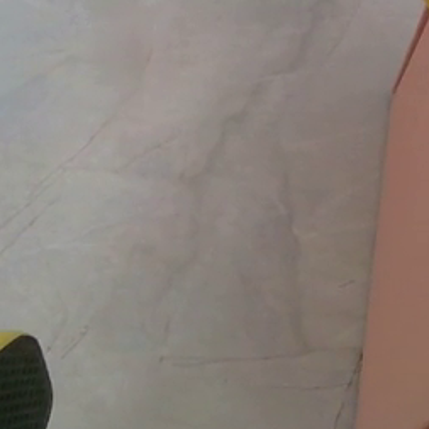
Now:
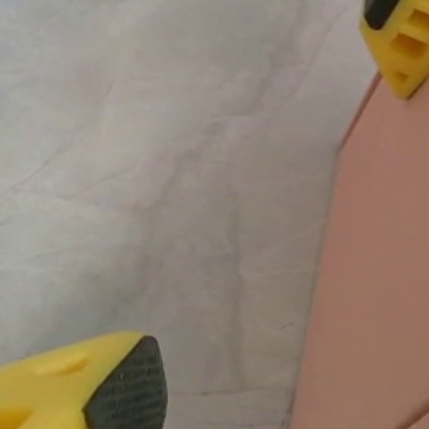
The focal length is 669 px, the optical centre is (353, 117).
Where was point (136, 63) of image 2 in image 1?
[174, 31]
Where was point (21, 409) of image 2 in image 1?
on the gripper
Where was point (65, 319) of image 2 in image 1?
[122, 292]
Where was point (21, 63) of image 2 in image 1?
[60, 42]
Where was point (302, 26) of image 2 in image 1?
out of view
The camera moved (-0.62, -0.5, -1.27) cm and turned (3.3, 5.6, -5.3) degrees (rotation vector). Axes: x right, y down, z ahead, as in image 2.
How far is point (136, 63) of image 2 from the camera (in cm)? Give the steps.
Match in image 1: (174, 31)
Lens distortion: small
With the camera's turn undone = (174, 31) rotated by (-3.3, -5.6, 5.3) degrees = (111, 48)
Parallax in x = 111 - 136 = -25 px
Pixels from centre = 111 - 353 = -242 px
Depth = (focal length × move right - pixels from centre × move ahead) / parallax = (669 × (-0.62) - (-242) × (-1.27)) / (-25) = (-414.78 - 307.34) / (-25) = -722.12 / (-25) = 28.9 cm
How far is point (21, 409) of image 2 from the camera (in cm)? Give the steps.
Match in image 1: it moves with the camera, so can't triangulate
Depth ≈ 6.9 cm
